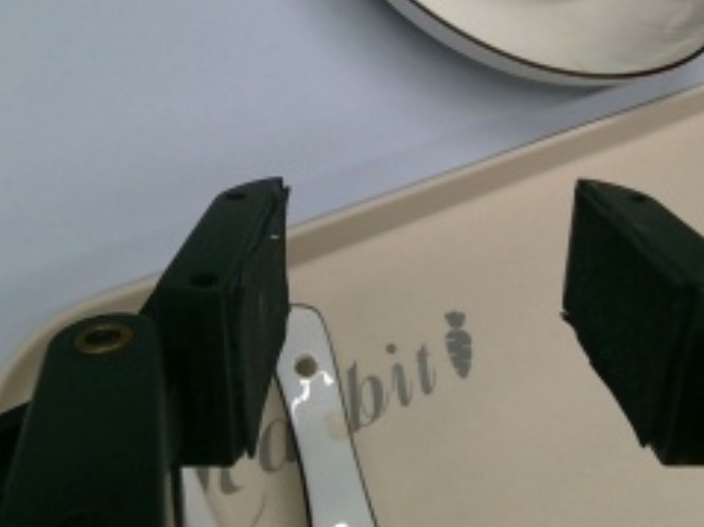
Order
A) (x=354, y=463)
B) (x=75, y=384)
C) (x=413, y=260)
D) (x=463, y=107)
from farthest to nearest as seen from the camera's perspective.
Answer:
(x=463, y=107) → (x=413, y=260) → (x=354, y=463) → (x=75, y=384)

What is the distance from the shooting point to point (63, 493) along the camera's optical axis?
0.054 meters

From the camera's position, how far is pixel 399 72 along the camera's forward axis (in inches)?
9.01

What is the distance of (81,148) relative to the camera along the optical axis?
7.45 inches

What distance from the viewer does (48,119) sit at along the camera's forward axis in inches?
7.48

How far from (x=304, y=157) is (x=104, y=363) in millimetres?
146

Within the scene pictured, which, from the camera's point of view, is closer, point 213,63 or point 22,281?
point 22,281

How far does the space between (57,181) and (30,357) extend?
0.054 m

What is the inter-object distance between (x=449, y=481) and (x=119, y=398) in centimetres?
13.1

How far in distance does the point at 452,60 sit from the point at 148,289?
0.464 feet

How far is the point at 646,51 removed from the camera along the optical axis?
0.783 ft

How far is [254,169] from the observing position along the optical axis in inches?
7.94

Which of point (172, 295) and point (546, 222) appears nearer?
point (172, 295)

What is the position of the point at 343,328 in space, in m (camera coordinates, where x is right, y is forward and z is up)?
(-0.002, 0.184, -0.018)

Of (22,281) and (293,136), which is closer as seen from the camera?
(22,281)

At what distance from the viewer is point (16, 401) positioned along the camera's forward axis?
0.157m

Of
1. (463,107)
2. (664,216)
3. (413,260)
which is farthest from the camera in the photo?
(463,107)

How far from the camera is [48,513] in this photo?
2.05 inches

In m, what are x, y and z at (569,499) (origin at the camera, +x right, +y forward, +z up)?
(0.062, 0.182, -0.067)

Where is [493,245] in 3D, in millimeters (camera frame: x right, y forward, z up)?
(46, 206, 6)

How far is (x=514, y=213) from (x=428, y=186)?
0.036m

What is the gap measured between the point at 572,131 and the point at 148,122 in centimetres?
14.1

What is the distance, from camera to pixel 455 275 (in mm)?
199
